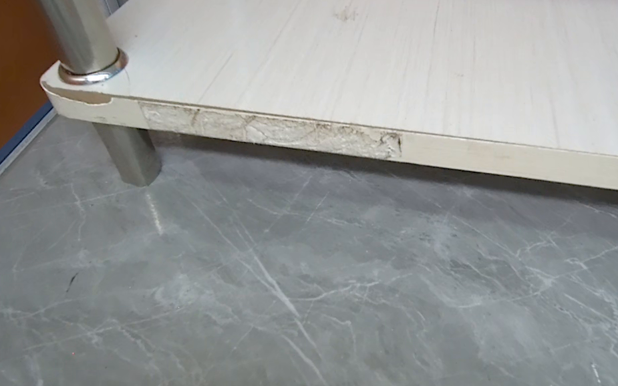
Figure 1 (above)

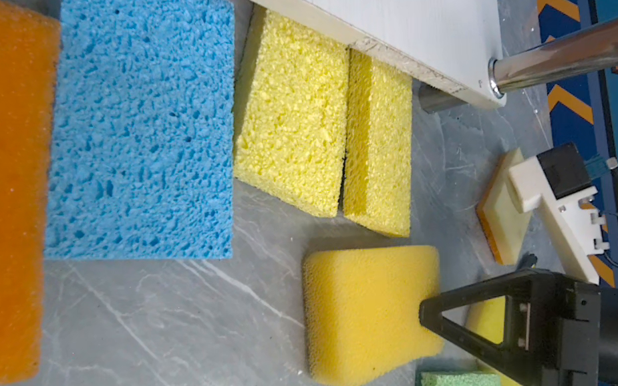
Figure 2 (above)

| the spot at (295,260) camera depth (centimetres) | 26.4 |
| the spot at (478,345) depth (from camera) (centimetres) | 28.8 |
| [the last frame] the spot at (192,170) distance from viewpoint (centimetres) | 20.4 |
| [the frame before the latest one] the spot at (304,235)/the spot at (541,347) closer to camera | spot at (541,347) |
